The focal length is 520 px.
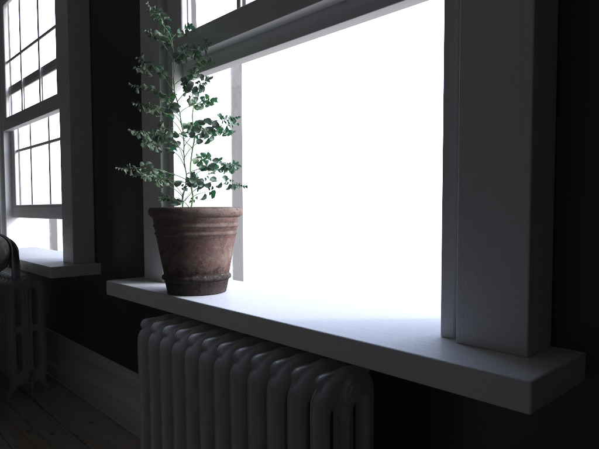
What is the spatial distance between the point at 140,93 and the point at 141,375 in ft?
4.96

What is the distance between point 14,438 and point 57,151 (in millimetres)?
1882

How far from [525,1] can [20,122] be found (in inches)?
152

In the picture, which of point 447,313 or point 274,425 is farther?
point 274,425

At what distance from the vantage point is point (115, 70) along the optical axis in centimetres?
297

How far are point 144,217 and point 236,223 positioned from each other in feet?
2.09

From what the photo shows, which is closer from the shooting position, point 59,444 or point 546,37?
point 546,37

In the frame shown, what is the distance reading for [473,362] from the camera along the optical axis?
1130 mm

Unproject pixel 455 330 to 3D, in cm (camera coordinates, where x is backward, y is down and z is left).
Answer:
(-134, 25, -40)

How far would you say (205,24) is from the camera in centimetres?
211

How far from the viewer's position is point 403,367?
48.1 inches

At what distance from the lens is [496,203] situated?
1.21m

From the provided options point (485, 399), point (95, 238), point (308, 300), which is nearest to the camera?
point (485, 399)

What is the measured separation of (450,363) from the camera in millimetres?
1132

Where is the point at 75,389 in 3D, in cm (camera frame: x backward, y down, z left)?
(-351, 104, 152)

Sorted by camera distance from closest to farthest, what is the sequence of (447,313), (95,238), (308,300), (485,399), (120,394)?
(485,399)
(447,313)
(308,300)
(120,394)
(95,238)

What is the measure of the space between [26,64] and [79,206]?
149 centimetres

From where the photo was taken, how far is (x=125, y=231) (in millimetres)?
2955

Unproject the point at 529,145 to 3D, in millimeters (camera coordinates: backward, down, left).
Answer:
(-1146, -198, -508)

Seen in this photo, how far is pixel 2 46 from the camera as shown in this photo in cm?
426

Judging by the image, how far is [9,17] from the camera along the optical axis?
4170mm

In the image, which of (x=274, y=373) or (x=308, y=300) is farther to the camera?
(x=308, y=300)

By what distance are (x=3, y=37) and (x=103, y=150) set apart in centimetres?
199
